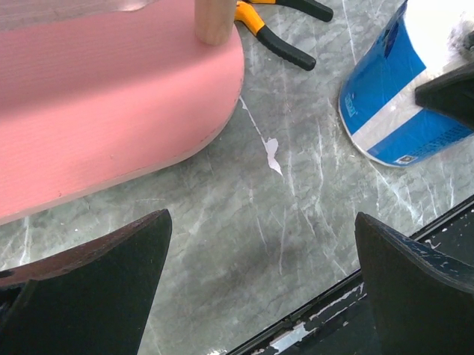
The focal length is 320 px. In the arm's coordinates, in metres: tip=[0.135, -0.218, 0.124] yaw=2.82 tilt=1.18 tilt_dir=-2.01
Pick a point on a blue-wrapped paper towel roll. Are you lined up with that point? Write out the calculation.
Blue-wrapped paper towel roll: at (398, 132)
Going straight down, the gripper lands at: (227, 241)
Error right in the image ≈ 0.118 m
Error up in the image ≈ 0.080 m
Image right, in the arm's axes = (cos(yaw), sin(yaw)) = (cos(2.82), sin(2.82)) = (-0.949, 0.316)
Image up, in the arm's axes = (-sin(yaw), cos(yaw)) = (-0.316, -0.949)
Move = error right * image right + error up * image up = 0.118 * (-0.949, 0.316) + 0.080 * (-0.316, -0.949) = (-0.137, -0.039) m
Target = tip + move = (0.135, -0.218) + (-0.137, -0.039) = (-0.002, -0.257) m
Length of the move = sqrt((-0.137)^2 + (-0.039)^2) = 0.142 m
Lined up (within 0.02 m)? 0.142 >= 0.02, so no
